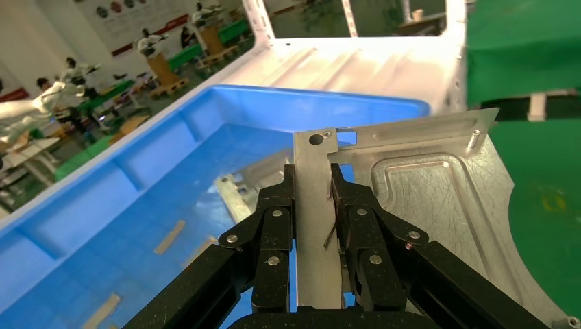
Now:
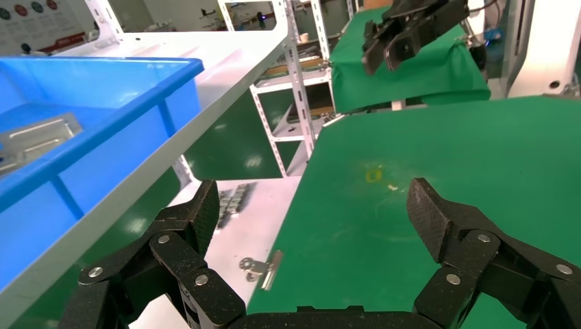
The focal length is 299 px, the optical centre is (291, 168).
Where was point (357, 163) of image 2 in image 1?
[528, 185]
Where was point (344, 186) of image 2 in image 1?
[517, 211]
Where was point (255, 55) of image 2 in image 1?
[434, 71]
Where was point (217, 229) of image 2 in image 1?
hidden
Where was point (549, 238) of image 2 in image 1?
out of view
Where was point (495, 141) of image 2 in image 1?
out of view
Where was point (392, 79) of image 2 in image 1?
[542, 69]
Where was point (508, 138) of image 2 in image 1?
out of view
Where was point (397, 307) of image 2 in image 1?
out of view
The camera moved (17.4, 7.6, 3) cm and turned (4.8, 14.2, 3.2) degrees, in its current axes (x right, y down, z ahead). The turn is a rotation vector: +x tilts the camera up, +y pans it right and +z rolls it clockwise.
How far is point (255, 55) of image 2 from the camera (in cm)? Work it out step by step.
In image 1: (434, 71)
Lens distortion: small
Without the rotation = (434, 71) rotated by (-4.8, -14.2, -3.2) degrees = (345, 99)
Disparity in x = 345 - 255 = 90 px
Pixels from centre = 345 - 291 = 54 px
Depth = (focal length * move right - pixels from centre * move ahead) / disparity = (299 * 17.4 - 54 * 3) / 90 = (5202.6 - 162) / 90 = 5040.6 / 90 = 56.0 cm
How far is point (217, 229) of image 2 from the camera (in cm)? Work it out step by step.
In image 1: hidden, so can't triangulate
Estimated depth ~ 71.8 cm
